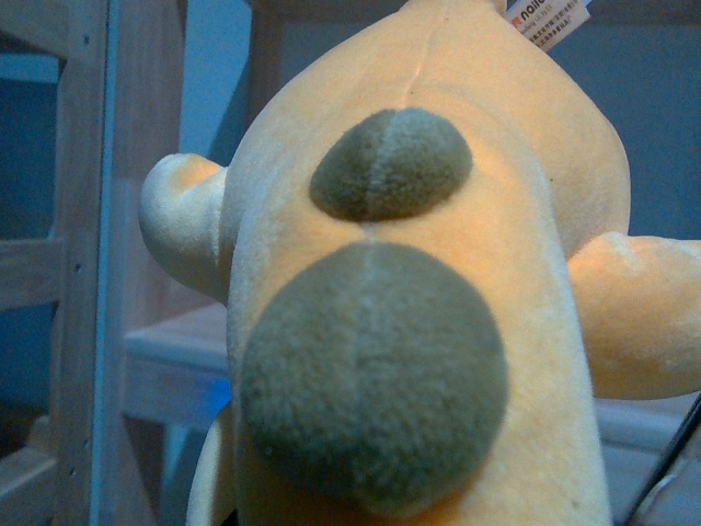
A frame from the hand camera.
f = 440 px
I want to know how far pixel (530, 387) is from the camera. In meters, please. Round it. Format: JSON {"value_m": 0.07}
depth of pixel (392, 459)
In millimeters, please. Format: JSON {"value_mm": 60}
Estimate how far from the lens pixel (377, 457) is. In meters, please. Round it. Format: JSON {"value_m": 0.06}
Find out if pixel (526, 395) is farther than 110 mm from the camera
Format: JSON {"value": false}
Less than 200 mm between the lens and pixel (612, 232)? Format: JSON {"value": true}
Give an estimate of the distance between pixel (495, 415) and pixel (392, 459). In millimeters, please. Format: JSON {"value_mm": 17}
